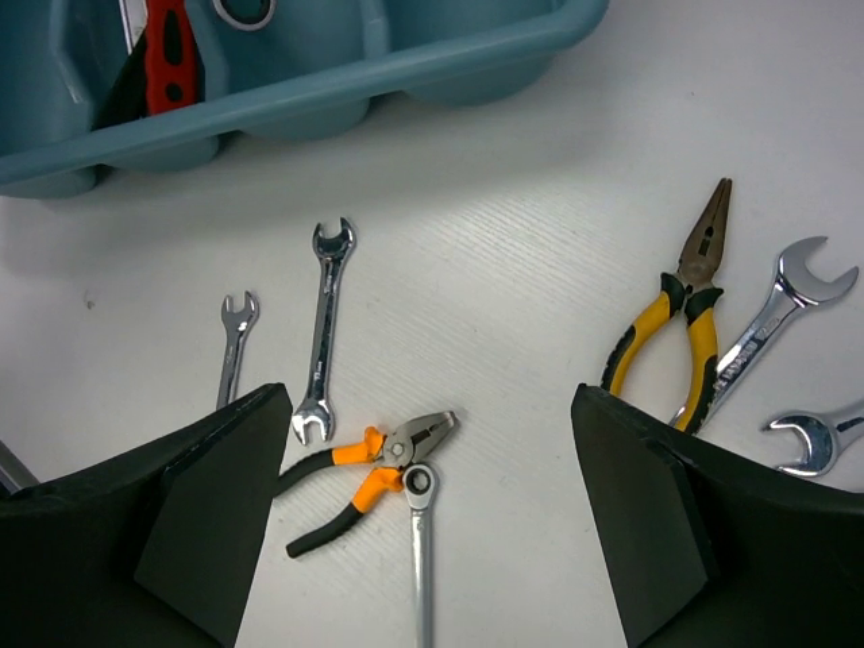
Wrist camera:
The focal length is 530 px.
Question: In a photo editor, should I drag the plain silver wrench at (421, 479) left or right to bring it horizontally closer to the longer silver wrench at (799, 290)?
Answer: Right.

Question: From the camera's view, is it untrue that the longer silver wrench at (799, 290) is not to the left of the plain silver wrench at (421, 479)?
Answer: No.

